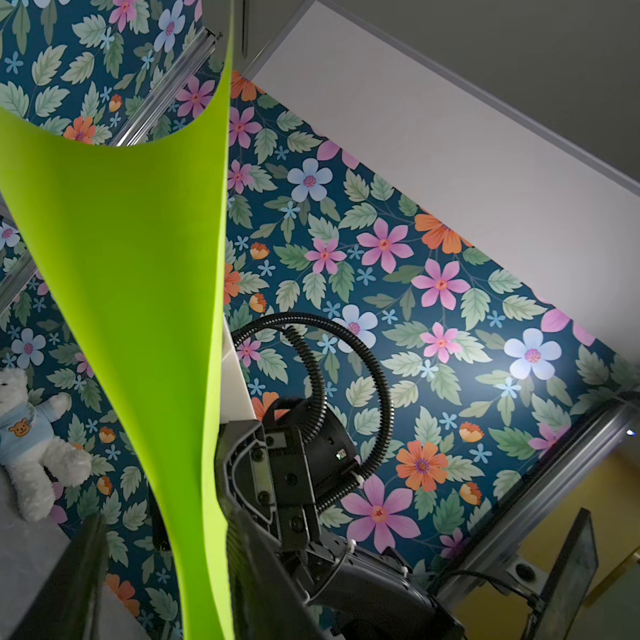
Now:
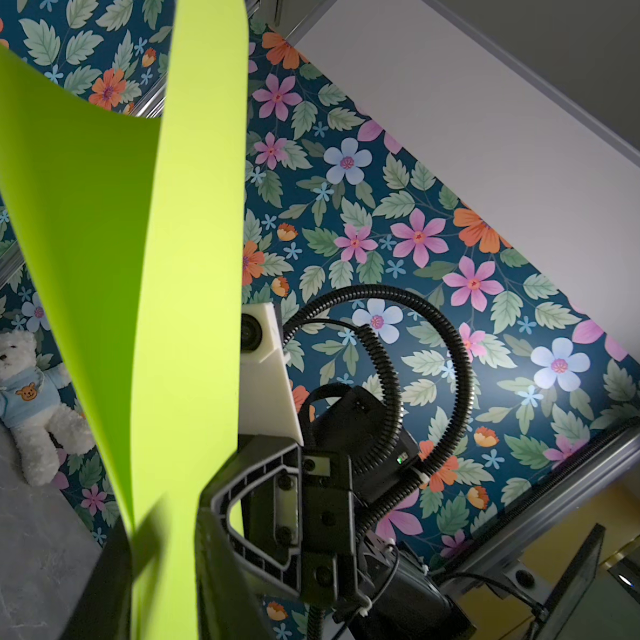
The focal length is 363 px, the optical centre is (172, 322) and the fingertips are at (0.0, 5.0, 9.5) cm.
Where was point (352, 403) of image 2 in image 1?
[304, 408]
